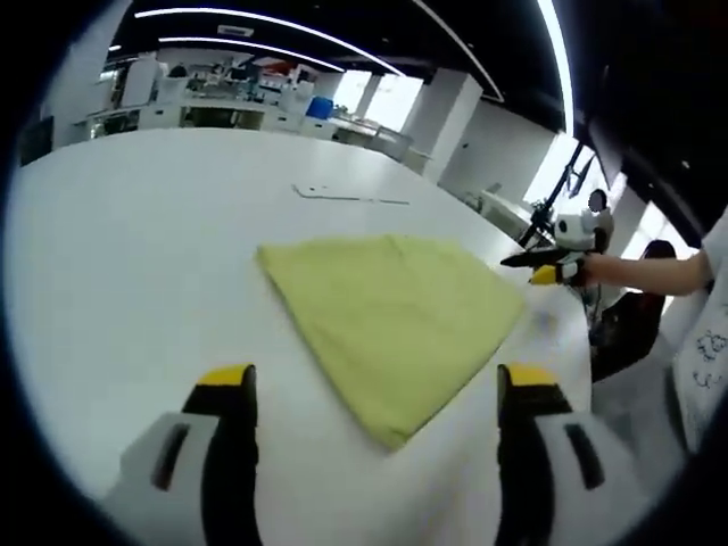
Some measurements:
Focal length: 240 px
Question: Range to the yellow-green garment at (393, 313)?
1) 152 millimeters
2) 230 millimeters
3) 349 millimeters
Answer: 2

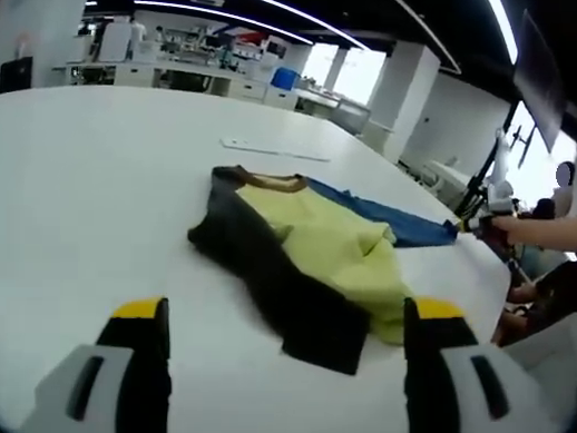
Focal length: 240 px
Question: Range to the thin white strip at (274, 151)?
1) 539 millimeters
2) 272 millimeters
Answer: 1

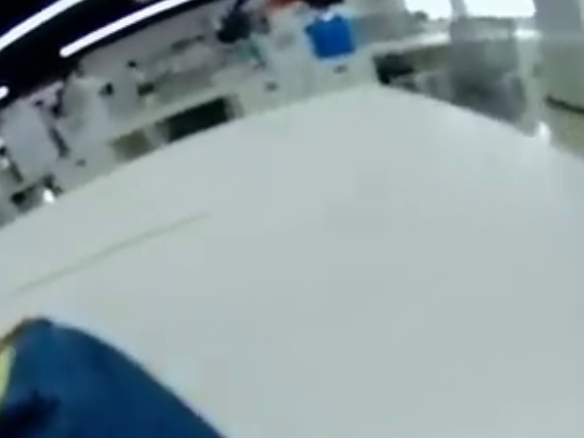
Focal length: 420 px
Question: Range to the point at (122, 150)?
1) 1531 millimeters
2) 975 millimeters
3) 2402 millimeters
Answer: 3

